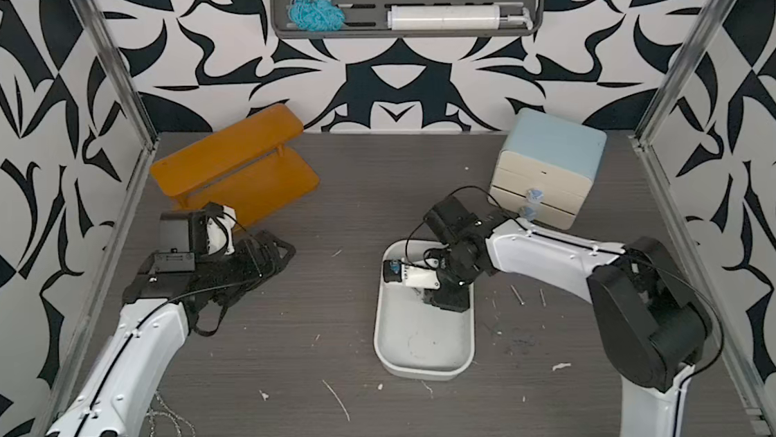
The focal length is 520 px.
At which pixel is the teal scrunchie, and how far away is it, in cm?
(317, 14), 91.9 cm
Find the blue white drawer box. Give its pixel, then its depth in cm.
(545, 170), 96.8 cm
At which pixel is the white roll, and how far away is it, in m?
(401, 17), 0.916 m
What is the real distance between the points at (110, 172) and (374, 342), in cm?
68.0
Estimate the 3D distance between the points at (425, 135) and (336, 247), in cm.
37.7
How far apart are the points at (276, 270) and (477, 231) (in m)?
0.286
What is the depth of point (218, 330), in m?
0.698
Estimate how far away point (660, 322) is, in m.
0.525
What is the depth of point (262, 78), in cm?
114.7
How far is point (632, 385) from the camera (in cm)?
53.8
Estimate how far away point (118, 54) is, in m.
1.078
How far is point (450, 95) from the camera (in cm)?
118.0
